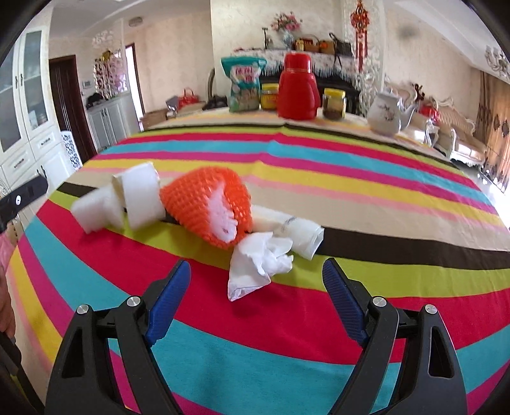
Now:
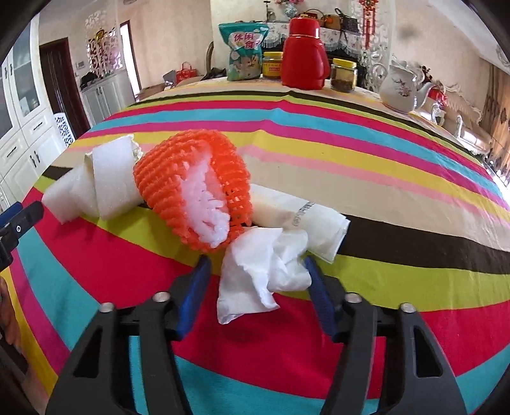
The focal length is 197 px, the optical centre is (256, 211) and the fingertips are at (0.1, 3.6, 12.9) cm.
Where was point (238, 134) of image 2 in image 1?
[240, 164]
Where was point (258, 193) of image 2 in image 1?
[256, 211]
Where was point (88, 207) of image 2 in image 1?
[116, 221]
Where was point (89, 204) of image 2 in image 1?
[117, 218]
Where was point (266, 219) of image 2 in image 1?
[262, 228]
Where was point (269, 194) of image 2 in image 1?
[264, 211]
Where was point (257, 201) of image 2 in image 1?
[255, 216]
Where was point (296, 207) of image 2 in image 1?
[283, 219]
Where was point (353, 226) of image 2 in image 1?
[329, 234]
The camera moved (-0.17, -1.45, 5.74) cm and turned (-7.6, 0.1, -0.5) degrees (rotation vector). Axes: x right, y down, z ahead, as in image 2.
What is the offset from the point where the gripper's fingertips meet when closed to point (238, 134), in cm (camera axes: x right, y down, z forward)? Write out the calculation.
In image 1: (240, 164)
Lens distortion: small
With the camera's turn undone = (240, 164) rotated by (7.6, -0.1, 0.5) degrees = (240, 135)
Shift in x = 240 − 238 = 2 px, too small to triangulate
Depth ≈ 27.9 cm
Right of the camera ≈ -2.8 cm
Down from the camera ≈ -11.5 cm
From the fingertips = (right, down, depth) − fingertips = (-2.8, -11.5, 27.9) − (0.1, 3.6, 12.9) = (-2.9, -15.1, 15.0) cm
Between the fingers? no
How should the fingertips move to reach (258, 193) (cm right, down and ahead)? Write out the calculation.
In image 1: (256, 211)
Lens distortion: small
With the camera's turn undone = (256, 211) rotated by (7.6, -0.1, 0.5) degrees = (256, 185)
Shift in y = 185 − 193 = -8 px, too small to triangulate
Depth ≈ 15.9 cm
Right of the camera = (x − centre x) × depth / focal length = (258 − 256) × 15.9 / 197 = 0.2 cm
Down from the camera = (y − centre y) × depth / focal length = (193 − 211) × 15.9 / 197 = -1.5 cm
From the fingertips = (right, down, depth) − fingertips = (0.2, -1.5, 15.9) − (0.1, 3.6, 12.9) = (0.1, -5.1, 3.0) cm
Between the fingers? no
